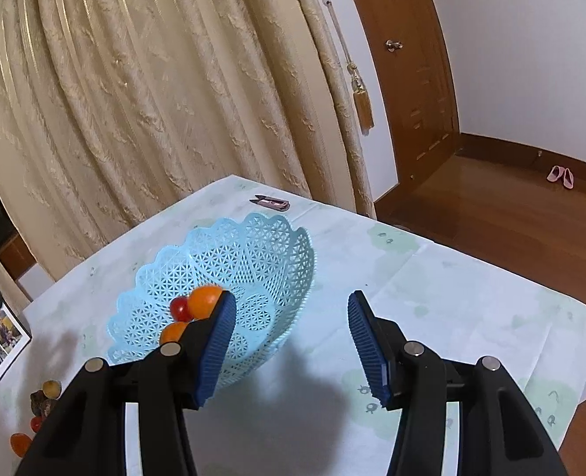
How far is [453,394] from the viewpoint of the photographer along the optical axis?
0.205ft

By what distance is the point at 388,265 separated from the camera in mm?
246

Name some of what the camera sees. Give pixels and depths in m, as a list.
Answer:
- small pink clipper (271, 203): 0.429 m
- basket (275, 250): 0.278 m
- small oranges (204, 300): 0.236 m
- tomato (179, 307): 0.252 m

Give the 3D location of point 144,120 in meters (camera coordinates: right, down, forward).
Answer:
(-0.390, -0.305, 0.585)

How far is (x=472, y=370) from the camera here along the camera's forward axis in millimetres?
66

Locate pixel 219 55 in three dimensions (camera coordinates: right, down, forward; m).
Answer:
(-0.220, -0.546, 0.654)

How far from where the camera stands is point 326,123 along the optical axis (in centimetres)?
88.9

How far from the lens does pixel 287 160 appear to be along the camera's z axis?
894 mm

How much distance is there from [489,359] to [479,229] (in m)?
1.543

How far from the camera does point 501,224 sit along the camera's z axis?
1218 millimetres

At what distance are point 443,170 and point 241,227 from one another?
2.041 meters

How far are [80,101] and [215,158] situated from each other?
18.86 inches

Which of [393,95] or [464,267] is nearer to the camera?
[464,267]

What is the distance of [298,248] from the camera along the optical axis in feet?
0.820

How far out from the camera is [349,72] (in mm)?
1049

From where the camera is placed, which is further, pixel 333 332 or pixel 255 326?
pixel 255 326

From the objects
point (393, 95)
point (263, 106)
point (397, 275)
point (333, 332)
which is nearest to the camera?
point (333, 332)

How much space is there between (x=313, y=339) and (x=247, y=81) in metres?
0.800
